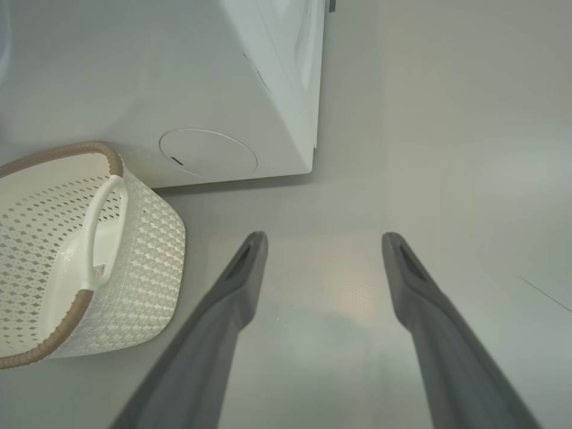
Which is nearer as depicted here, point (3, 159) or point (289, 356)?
point (289, 356)

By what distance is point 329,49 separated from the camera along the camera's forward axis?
1.712 ft

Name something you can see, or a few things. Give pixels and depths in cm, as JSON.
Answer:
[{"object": "basket", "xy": [152, 250], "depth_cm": 33.4}, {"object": "washing machine", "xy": [217, 71], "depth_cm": 24.8}, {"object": "round hatch", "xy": [208, 151], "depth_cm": 34.7}]

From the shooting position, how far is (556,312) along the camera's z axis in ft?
0.791

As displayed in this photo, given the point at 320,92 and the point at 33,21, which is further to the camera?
the point at 320,92

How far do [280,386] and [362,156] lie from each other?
0.300 metres

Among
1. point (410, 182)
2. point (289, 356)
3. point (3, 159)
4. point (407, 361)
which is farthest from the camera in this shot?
point (3, 159)

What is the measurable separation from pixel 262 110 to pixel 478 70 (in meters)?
0.335

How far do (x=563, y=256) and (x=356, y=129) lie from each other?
28.9 cm

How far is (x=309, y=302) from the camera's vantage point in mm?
326

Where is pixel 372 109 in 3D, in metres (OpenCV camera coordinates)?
(0.126, -0.153, 0.428)

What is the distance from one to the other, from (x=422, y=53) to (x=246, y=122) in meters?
0.330

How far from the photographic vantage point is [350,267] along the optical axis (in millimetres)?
329

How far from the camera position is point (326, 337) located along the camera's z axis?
30.1 cm

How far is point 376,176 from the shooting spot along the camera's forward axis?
37.4 centimetres

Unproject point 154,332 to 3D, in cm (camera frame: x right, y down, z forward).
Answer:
(-15.6, 14.0, 34.8)

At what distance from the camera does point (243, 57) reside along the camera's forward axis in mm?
236

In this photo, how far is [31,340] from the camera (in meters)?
0.403
